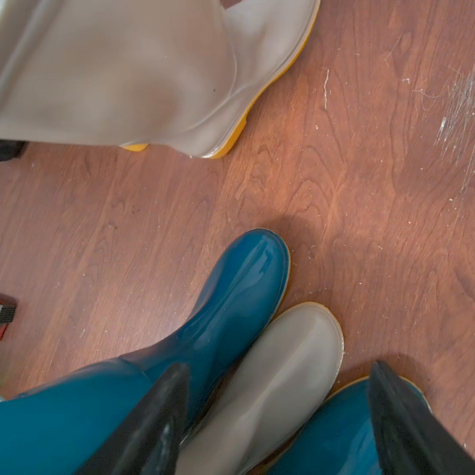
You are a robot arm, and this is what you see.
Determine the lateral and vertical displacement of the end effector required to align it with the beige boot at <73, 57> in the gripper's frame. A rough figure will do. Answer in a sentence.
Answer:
Move 11 cm to the left and 9 cm up.
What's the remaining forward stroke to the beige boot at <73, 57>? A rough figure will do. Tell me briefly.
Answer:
Around 10 cm to go.
